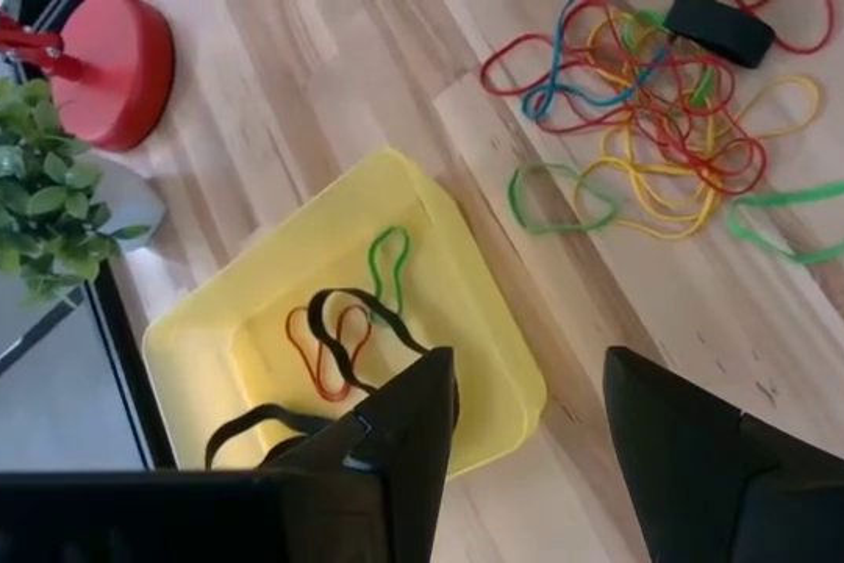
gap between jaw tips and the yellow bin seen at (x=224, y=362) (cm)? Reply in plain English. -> About 39.0 centimetres.
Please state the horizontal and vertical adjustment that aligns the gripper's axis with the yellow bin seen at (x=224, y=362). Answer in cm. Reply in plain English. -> Go 23.5 centimetres to the left and 14.7 centimetres down.
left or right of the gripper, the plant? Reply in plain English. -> From what I can see, left.
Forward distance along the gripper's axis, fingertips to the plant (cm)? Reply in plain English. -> That'd be 25.4 centimetres.
